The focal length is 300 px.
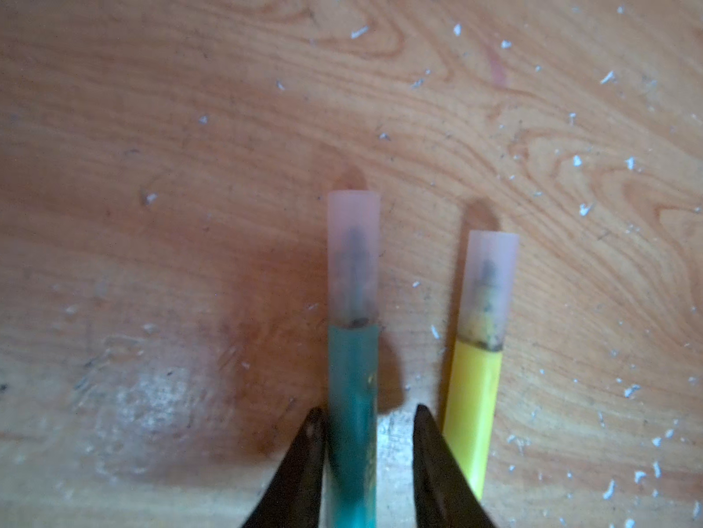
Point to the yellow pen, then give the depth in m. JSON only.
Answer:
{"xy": [474, 401], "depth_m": 0.097}

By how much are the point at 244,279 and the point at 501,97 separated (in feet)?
0.336

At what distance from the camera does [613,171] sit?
11.3 cm

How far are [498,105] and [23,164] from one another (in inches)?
5.39

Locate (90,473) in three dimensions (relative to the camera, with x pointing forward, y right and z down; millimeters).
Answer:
(88, -73, 54)

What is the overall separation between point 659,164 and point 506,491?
0.463 feet

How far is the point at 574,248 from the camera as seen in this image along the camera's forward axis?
11.3cm

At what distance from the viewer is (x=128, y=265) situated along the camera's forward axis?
83 millimetres

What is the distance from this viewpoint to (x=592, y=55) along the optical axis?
0.104 metres

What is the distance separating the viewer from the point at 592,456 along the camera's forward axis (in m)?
0.129

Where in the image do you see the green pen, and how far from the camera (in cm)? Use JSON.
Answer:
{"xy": [351, 412], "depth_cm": 8.8}

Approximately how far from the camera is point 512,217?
10.6 centimetres

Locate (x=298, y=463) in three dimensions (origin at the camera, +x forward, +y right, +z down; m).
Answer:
(0.074, -0.013, 0.045)

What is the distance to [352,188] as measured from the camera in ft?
0.303

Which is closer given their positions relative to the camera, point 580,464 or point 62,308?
point 62,308

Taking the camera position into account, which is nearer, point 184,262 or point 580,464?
point 184,262

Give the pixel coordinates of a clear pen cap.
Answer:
(352, 255)

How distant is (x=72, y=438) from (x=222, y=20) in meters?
0.114

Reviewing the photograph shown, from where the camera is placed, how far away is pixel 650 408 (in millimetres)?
133
